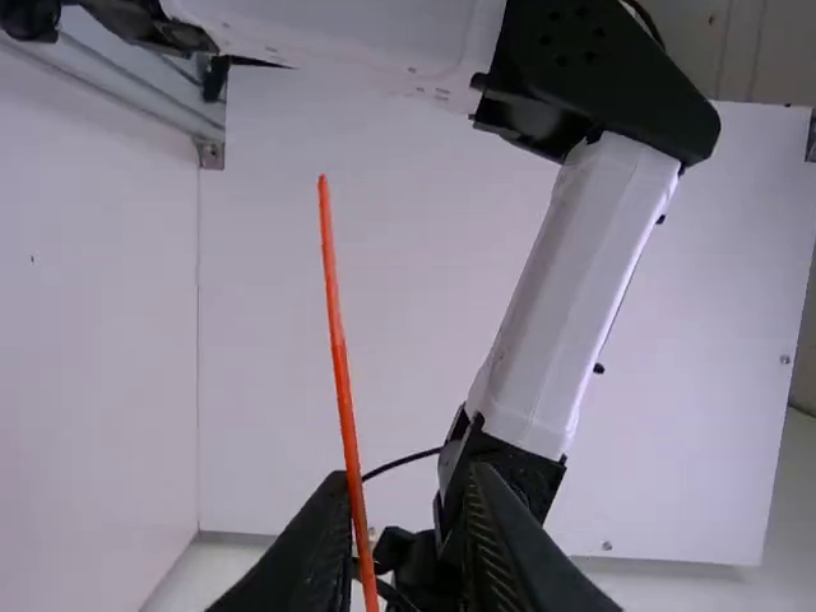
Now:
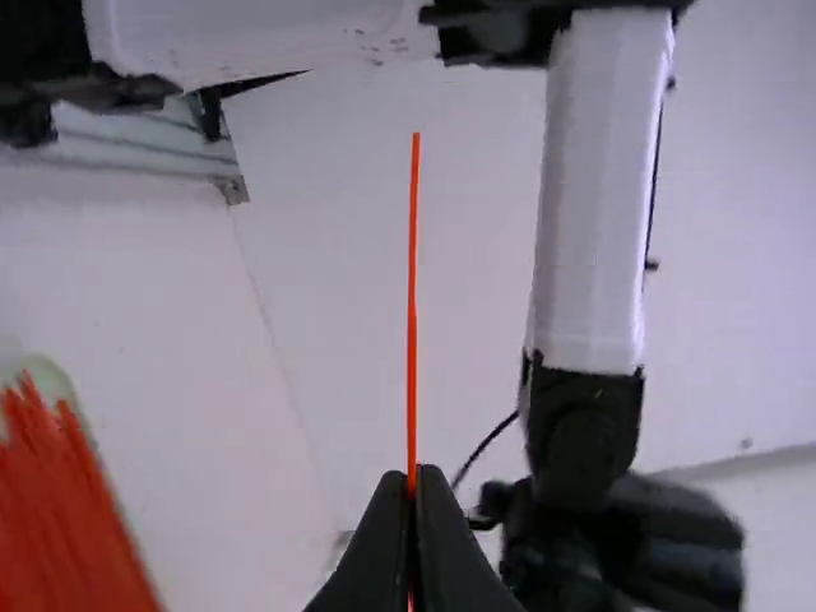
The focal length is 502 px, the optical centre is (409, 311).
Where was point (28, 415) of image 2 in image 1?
out of view
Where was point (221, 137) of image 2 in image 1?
[218, 99]
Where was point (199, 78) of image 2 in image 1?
[242, 48]
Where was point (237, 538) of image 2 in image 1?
[91, 508]
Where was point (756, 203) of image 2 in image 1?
[677, 335]
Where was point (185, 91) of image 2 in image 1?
[220, 52]
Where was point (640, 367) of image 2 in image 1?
[564, 457]
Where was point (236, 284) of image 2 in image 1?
[180, 247]
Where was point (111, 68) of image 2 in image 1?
[161, 5]
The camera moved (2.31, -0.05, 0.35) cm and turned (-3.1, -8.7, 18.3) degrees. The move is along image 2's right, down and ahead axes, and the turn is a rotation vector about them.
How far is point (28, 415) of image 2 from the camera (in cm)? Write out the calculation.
Same point in image 1: out of view, so can't triangulate
Estimated depth ≈ 38.0 cm
